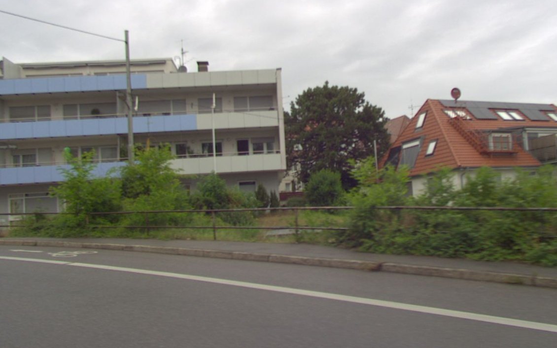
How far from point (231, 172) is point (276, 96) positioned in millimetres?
5639

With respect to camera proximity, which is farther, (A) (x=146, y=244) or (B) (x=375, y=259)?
(A) (x=146, y=244)

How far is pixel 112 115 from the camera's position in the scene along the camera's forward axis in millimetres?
33298

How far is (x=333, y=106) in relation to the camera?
46.3 metres

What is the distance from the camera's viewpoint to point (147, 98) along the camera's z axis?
3340cm

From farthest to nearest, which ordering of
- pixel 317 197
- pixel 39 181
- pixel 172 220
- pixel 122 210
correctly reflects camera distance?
pixel 317 197 > pixel 39 181 > pixel 122 210 > pixel 172 220

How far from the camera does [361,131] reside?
4516 centimetres

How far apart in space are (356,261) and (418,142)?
32.3 meters

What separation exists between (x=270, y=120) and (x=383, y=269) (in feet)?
79.6

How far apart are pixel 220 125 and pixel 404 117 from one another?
44541mm

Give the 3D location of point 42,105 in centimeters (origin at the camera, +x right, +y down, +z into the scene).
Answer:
(-1560, -442, 3314)

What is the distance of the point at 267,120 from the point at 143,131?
791cm

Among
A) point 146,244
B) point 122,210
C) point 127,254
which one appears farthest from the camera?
point 122,210

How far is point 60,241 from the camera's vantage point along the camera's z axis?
1507cm

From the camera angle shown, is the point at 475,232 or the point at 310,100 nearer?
the point at 475,232

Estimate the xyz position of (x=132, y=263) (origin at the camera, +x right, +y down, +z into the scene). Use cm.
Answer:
(-313, 187, 1059)

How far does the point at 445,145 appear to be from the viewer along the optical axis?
117 feet

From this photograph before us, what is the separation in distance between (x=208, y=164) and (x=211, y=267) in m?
22.3

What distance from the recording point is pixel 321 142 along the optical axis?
44627 mm

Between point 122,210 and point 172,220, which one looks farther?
point 122,210

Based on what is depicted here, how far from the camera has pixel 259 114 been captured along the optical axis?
3198 centimetres

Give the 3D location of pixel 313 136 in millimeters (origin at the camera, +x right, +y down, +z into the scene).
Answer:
(3299, -3398, 46583)

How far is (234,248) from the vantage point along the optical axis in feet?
37.9
